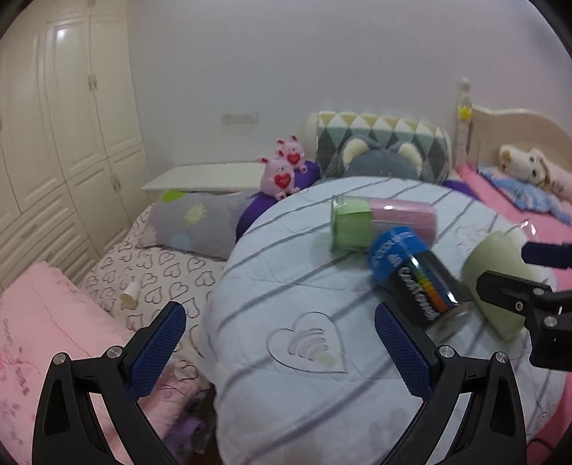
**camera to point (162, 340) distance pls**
approx. 7.9 cm

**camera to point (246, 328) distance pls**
approx. 19.5 cm

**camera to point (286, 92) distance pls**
approx. 109.6 cm

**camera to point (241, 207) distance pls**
approx. 95.3 cm

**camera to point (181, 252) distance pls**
approx. 97.2 cm

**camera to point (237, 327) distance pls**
approx. 19.6 cm

